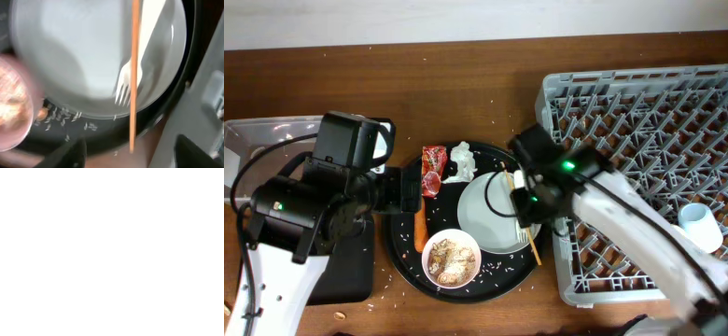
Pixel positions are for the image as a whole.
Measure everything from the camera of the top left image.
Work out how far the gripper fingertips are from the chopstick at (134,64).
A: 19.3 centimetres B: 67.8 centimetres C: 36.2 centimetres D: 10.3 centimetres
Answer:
D
